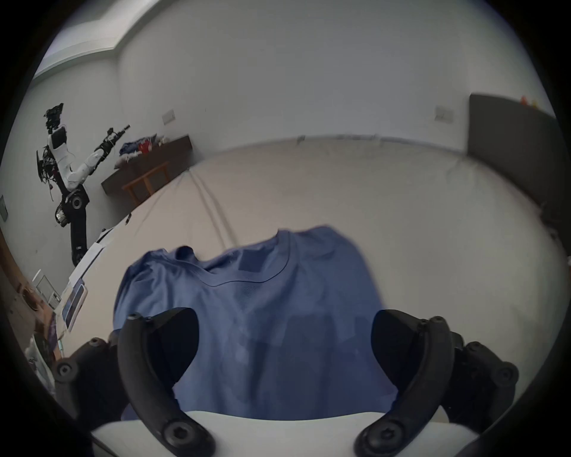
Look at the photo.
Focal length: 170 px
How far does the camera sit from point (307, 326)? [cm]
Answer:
15
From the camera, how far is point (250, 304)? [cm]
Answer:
18
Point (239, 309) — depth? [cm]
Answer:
17
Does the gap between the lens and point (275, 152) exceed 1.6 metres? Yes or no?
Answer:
no
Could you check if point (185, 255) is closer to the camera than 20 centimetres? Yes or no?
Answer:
no
